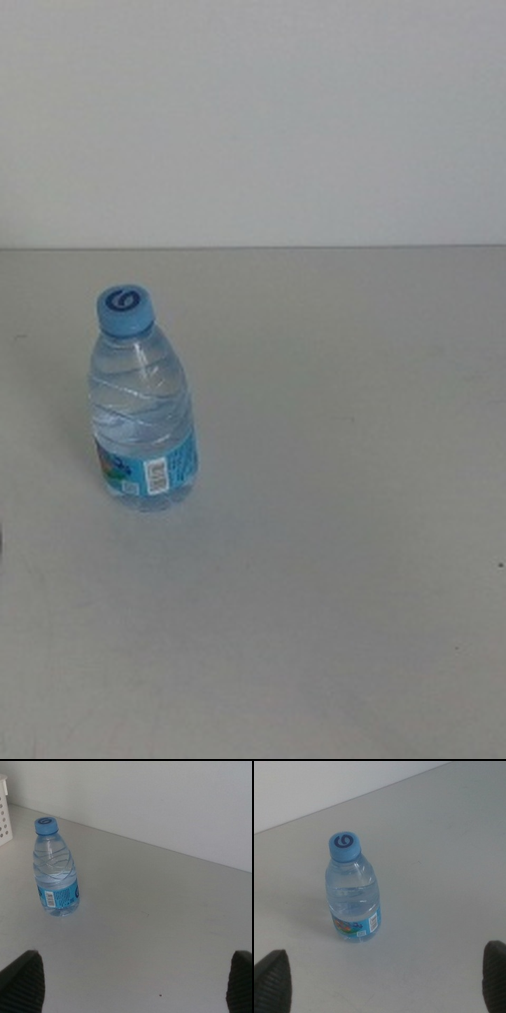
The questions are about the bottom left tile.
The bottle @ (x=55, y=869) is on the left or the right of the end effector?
The bottle @ (x=55, y=869)? left.
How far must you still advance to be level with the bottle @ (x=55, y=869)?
Estimated 36.0 cm.
